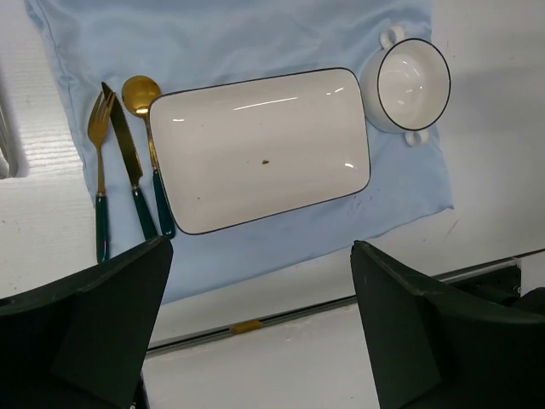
The 3D distance between the spot at pixel <392, 322> and the spot at pixel <484, 115> comes to 20.7 inches.
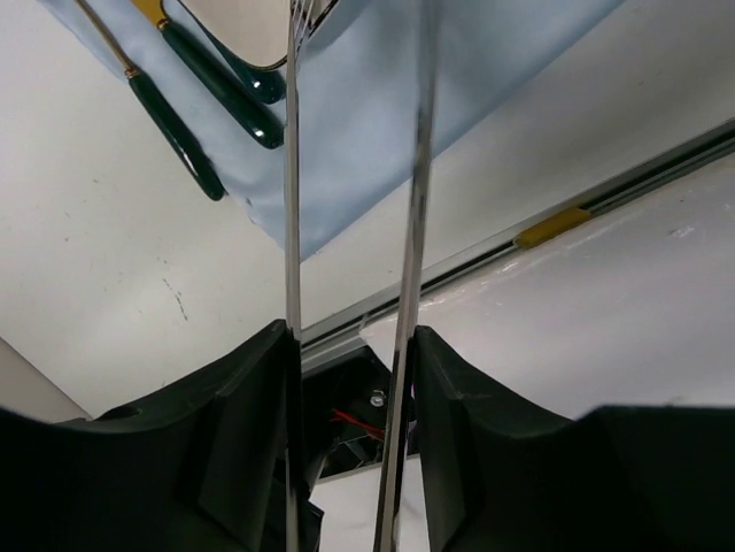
The 3D distance between the spot at pixel <414, 175> and the spot at pixel <99, 97> comes to 8.1 inches.
